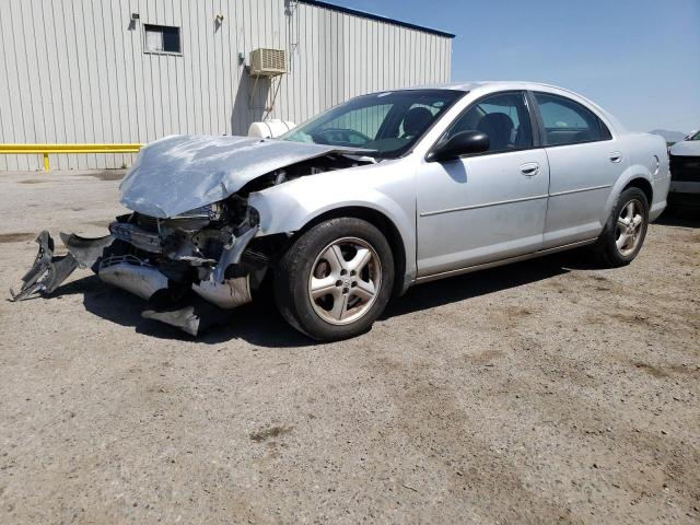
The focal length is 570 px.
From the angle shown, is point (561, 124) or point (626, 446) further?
point (561, 124)

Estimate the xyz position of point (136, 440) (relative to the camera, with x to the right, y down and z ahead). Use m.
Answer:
(-0.88, 0.73, 2.34)

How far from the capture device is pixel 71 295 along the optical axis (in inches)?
165

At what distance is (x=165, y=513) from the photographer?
1899 mm

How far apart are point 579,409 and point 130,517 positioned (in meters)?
1.96

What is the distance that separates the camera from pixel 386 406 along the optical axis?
2641 millimetres

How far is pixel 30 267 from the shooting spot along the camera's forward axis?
4.93 meters

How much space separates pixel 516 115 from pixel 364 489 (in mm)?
3135

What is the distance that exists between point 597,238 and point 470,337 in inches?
80.3

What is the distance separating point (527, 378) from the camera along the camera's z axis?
2949mm

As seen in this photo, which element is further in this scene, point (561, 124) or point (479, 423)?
point (561, 124)

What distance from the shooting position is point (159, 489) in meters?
2.02

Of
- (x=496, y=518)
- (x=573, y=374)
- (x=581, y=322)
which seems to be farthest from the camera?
(x=581, y=322)

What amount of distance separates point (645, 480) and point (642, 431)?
0.39 metres

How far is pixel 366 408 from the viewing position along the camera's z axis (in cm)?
262

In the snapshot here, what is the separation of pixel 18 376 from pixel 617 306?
3.85 meters

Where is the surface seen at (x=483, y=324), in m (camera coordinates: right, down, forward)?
(0.89, 0.41, 3.75)

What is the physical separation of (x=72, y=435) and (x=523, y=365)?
88.4 inches

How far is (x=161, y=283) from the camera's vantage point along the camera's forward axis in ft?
11.1

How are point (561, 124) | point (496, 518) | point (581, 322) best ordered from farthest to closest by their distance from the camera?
point (561, 124) > point (581, 322) > point (496, 518)

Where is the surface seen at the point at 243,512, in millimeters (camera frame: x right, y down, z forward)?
(-361, 846, 1914)

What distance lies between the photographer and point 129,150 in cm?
1609

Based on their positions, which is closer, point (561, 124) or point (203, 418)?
point (203, 418)
